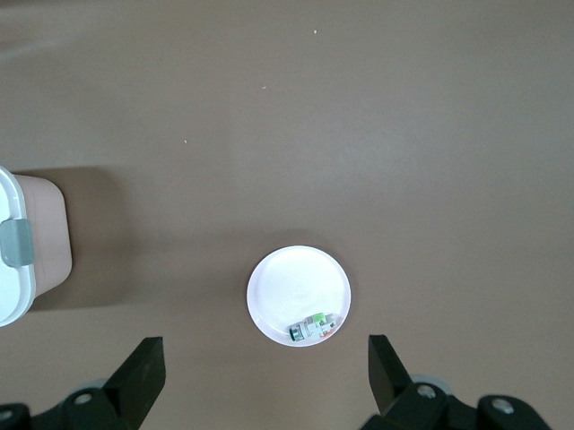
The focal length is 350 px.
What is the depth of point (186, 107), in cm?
60.5
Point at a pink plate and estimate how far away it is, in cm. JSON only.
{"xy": [287, 283], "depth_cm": 62.4}
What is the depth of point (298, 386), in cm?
64.7
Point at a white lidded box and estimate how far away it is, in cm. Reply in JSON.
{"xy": [14, 270], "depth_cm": 47.6}
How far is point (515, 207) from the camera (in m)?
0.613
